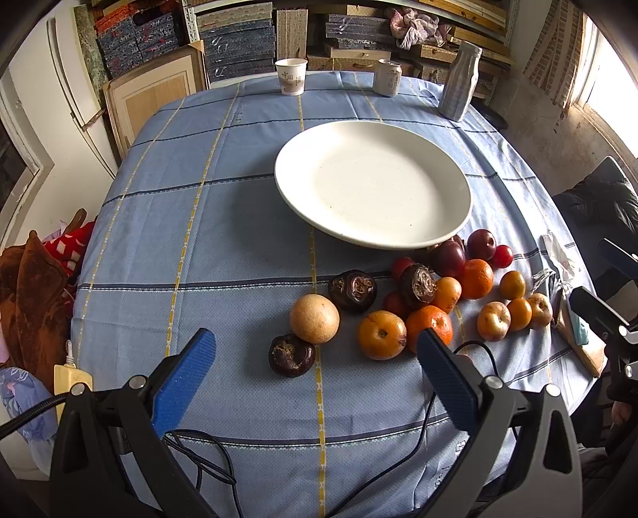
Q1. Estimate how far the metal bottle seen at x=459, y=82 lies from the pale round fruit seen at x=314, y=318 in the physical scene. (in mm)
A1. 575 millimeters

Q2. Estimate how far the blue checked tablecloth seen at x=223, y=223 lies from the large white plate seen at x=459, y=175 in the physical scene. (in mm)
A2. 322 millimeters

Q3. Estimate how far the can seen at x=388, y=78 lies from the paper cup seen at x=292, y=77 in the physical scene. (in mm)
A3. 220 millimeters

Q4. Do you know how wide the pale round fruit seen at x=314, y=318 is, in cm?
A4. 4.4 centimeters

